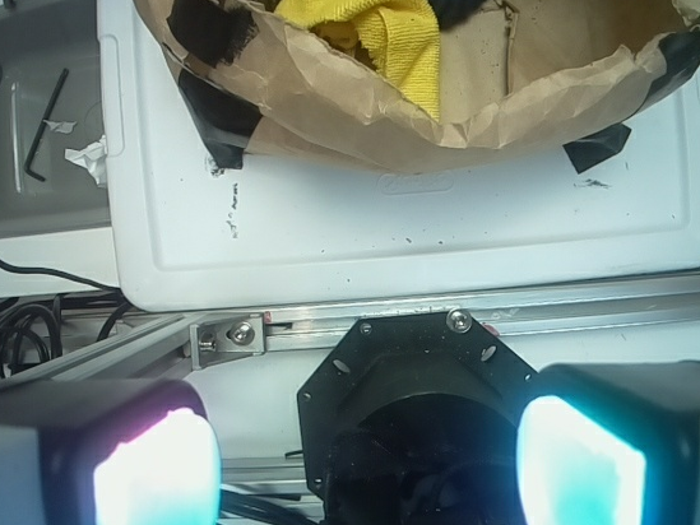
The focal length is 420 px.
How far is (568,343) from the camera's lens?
0.279m

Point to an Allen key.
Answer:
(38, 138)

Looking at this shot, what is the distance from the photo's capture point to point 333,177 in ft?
0.930

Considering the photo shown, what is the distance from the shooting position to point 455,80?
26.1 cm

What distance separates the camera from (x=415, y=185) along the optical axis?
28.0 centimetres

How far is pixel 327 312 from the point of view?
285mm

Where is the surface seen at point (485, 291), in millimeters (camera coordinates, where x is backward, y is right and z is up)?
(-279, 90, -19)

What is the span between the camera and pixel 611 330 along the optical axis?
278 millimetres

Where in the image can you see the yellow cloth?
(371, 14)

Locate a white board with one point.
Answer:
[446, 219]

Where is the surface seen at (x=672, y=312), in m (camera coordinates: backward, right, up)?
(-0.272, 0.219, -0.035)

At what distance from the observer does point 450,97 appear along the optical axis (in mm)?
261

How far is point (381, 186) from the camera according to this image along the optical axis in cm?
28.1
